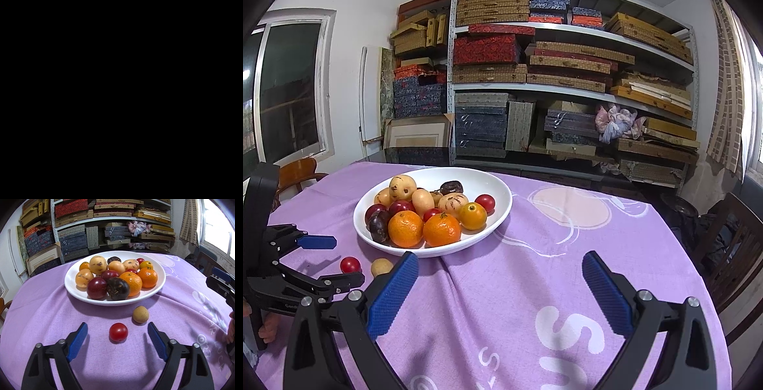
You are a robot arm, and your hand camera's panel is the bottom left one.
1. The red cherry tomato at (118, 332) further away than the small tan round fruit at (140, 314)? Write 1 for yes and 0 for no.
0
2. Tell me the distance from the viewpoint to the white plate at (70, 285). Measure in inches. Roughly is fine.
Looks like 7 inches.
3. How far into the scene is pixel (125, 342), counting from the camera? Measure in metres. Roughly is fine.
About 0.12 metres from the camera.
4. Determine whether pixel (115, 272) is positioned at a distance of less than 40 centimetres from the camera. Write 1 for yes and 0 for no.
1
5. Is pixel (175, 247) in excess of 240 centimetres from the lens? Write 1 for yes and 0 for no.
0
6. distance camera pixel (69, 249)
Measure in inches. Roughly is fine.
Roughly 40 inches.
